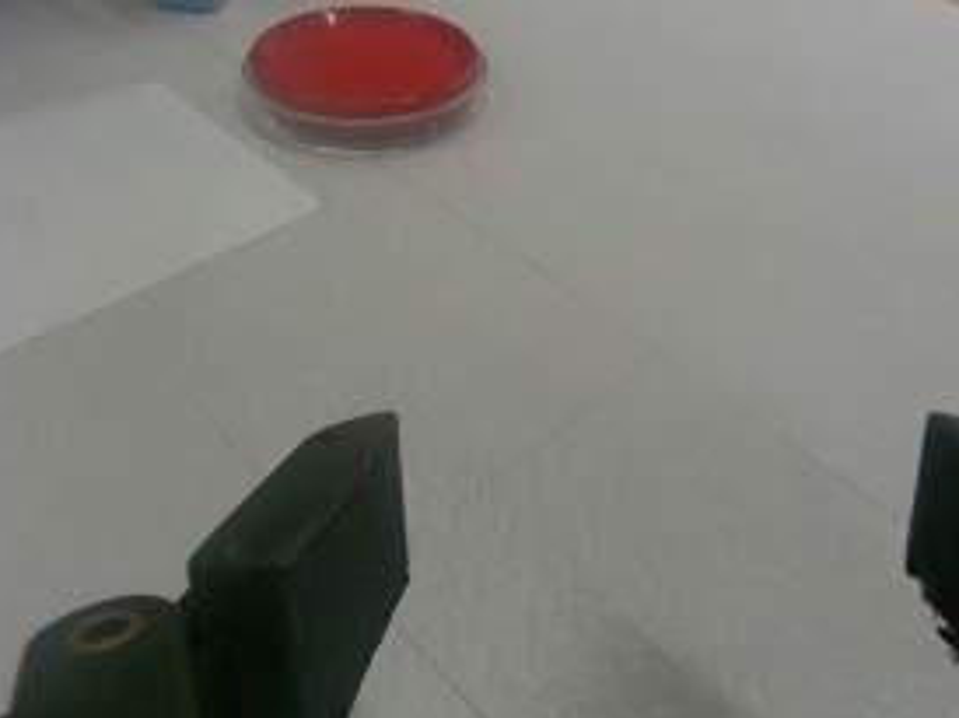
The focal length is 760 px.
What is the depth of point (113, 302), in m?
0.189
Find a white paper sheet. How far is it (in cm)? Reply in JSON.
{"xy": [33, 215], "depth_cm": 20.9}
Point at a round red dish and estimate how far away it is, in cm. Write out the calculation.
Pixel: (365, 71)
Edges: (246, 75), (481, 75)
Apparent size = 481 - 246 = 235 px
True size ≈ 7.4 cm
Distance = focal length × true size / apparent size = 760 × 7.4 / 235 = 23.9 cm
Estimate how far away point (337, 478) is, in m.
0.080
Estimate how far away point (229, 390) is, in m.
0.174
